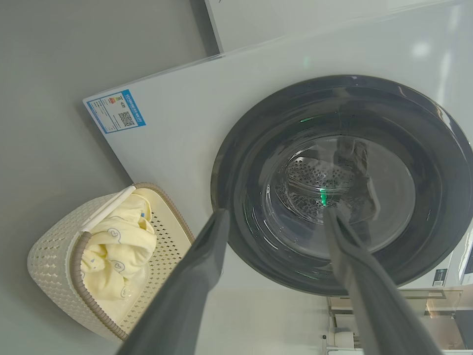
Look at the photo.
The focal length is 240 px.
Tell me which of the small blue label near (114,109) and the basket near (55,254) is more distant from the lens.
Probably the small blue label.

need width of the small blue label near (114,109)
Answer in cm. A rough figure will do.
It's about 6 centimeters across.

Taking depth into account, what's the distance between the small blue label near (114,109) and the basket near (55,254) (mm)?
Roughly 260 millimeters.

